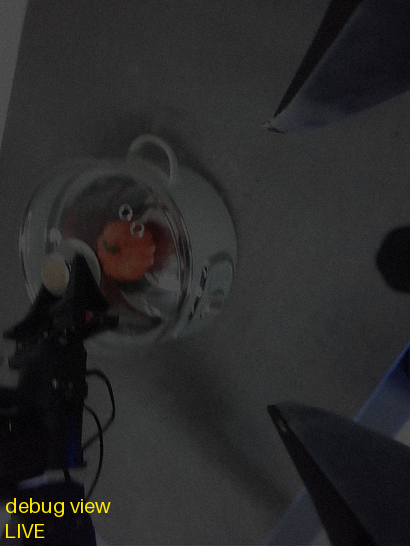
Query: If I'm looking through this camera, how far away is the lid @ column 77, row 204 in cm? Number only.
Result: 51.7
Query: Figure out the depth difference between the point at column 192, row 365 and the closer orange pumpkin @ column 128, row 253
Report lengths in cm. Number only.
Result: 10.2
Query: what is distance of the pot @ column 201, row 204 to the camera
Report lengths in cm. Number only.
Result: 46.0
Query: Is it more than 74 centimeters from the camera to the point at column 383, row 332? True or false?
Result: false
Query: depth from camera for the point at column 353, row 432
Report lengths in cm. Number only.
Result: 10.8
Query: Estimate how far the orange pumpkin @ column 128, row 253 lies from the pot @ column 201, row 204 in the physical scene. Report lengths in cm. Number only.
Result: 12.2
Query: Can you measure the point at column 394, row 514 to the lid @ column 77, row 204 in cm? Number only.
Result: 50.5
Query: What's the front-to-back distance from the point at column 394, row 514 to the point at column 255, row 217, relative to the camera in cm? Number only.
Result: 44.2
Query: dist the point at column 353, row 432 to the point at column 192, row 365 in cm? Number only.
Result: 51.6
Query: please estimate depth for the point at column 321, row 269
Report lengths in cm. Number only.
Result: 48.5
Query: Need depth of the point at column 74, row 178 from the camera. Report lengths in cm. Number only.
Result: 48.8
